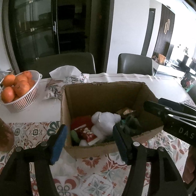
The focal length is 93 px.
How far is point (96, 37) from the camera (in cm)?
119.6
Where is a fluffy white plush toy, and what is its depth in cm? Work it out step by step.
Pixel: (104, 120)
Edges: (105, 138), (106, 111)
Size in pixels = √((106 - 105)² + (138 - 111)²) = 27 px
Actual size ≈ 6.6 cm
Distance from the camera = focal length · actual size / size in pixels = 93 · 6.6 / 27 = 22.7 cm
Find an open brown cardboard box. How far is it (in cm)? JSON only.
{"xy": [103, 92], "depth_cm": 24.6}
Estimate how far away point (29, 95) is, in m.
0.331
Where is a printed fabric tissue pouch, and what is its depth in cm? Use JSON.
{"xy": [67, 81], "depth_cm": 37.5}
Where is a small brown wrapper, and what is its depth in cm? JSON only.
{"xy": [126, 111], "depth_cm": 26.9}
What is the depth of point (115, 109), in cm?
31.3
